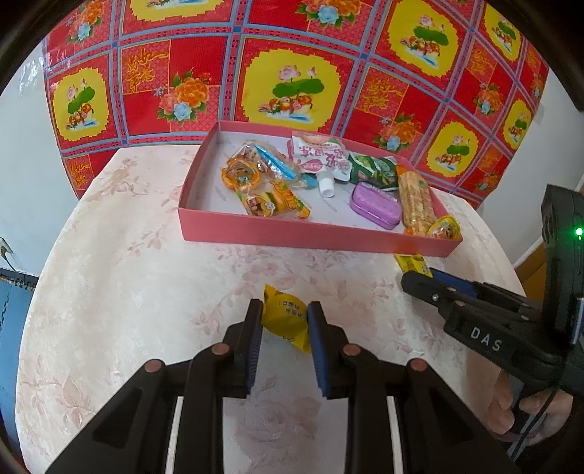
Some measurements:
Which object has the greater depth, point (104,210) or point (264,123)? Ranking point (104,210) and point (264,123) by depth, the farther comes out as point (264,123).
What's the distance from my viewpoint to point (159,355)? The distance from the camera to point (159,355) is 10.6cm.
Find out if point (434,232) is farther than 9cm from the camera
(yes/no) yes
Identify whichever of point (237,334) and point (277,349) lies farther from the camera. Of point (237,334) and point (277,349), the one sitting further away is point (277,349).
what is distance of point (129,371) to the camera Seen from the camera, point (129,371) lies at a depth of 9.3cm.
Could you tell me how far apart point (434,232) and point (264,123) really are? The actual distance between point (434,232) and point (264,123) is close to 23.7cm.
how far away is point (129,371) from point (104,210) The real-world distance between point (104,210) and point (129,371) is approximately 14.6cm.
